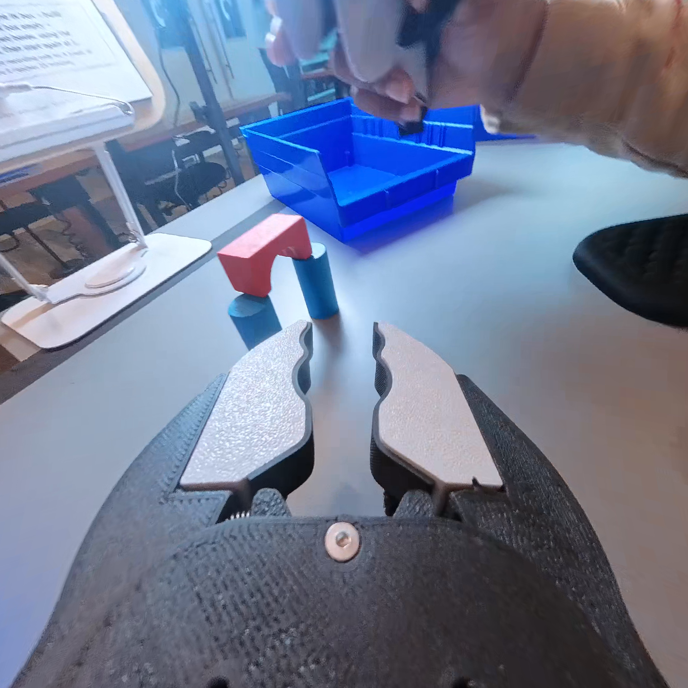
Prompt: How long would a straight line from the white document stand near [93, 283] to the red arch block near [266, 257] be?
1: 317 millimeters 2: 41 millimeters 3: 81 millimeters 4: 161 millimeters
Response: 1

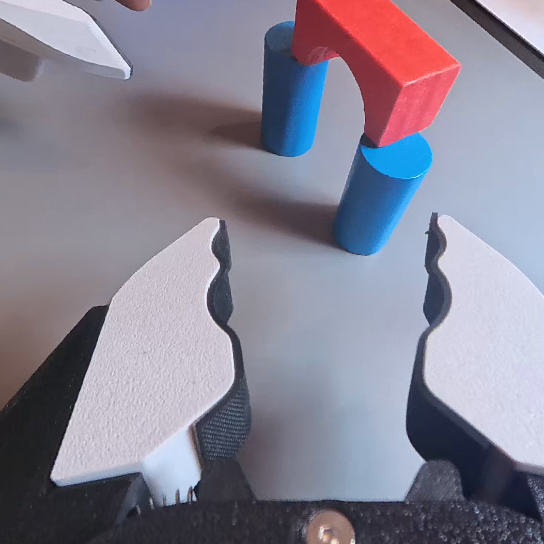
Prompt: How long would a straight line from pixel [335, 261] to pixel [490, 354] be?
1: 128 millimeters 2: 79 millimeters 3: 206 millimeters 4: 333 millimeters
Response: 1

